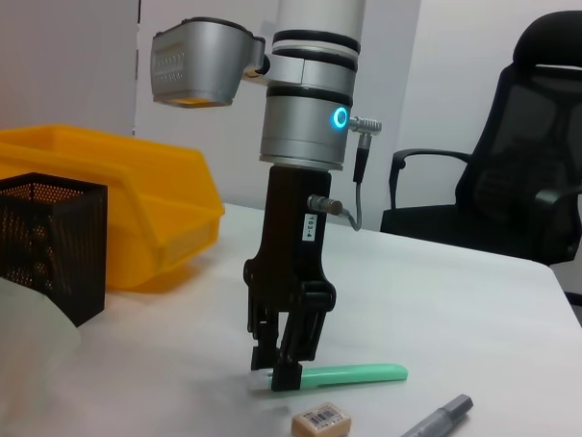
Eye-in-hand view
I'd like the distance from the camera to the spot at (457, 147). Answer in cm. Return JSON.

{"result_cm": 239.7}

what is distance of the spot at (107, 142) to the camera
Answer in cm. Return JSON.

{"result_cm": 63.8}

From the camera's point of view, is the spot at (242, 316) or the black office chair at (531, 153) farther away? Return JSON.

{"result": "black office chair at (531, 153)"}

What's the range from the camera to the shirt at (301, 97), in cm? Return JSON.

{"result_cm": null}

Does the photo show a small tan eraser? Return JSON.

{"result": true}

